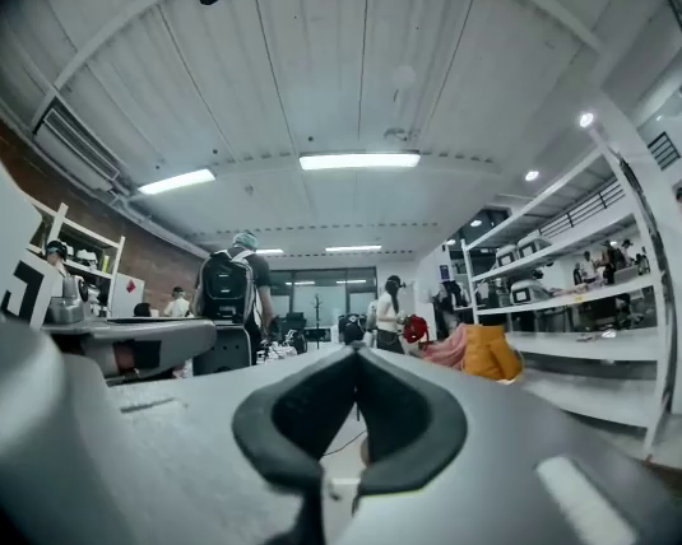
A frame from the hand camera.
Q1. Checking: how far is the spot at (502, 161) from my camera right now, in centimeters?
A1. 181 centimeters

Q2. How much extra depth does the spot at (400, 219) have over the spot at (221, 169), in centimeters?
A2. 156 centimeters

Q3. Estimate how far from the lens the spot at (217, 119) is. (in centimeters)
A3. 141 centimeters

